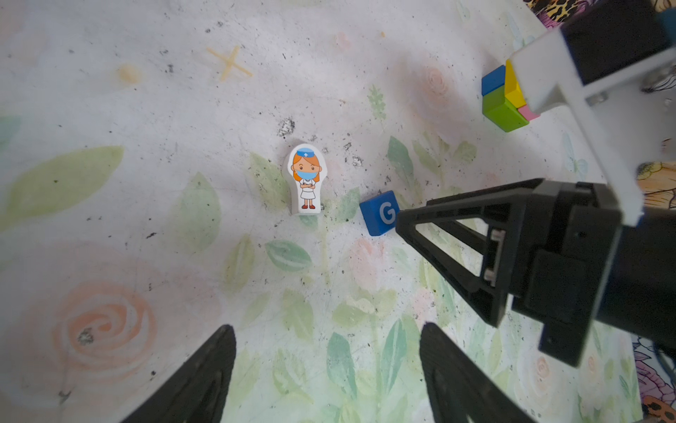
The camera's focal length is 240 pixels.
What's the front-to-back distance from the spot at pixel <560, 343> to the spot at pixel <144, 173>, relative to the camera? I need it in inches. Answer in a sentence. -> The camera's distance to the spot at pixel <144, 173> is greater than its distance to the spot at pixel <560, 343> by 1.6 inches.
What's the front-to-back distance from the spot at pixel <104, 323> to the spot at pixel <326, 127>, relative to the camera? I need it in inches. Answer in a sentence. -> The camera's distance to the spot at pixel <326, 127> is greater than its distance to the spot at pixel <104, 323> by 3.3 inches.
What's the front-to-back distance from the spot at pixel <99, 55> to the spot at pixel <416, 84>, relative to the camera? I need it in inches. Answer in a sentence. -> The camera's distance to the spot at pixel <416, 84> is greater than its distance to the spot at pixel <99, 55> by 5.4 inches.
